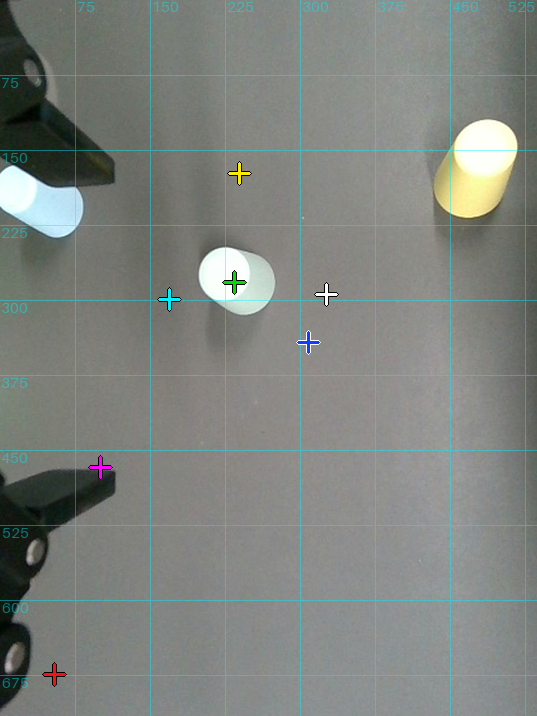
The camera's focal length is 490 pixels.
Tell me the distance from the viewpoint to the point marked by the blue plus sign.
23 inches
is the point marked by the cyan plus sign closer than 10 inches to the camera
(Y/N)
N
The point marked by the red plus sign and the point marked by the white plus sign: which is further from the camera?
The point marked by the red plus sign
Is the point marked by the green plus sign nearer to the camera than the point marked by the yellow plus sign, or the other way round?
The point marked by the green plus sign
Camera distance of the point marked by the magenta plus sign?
25 inches
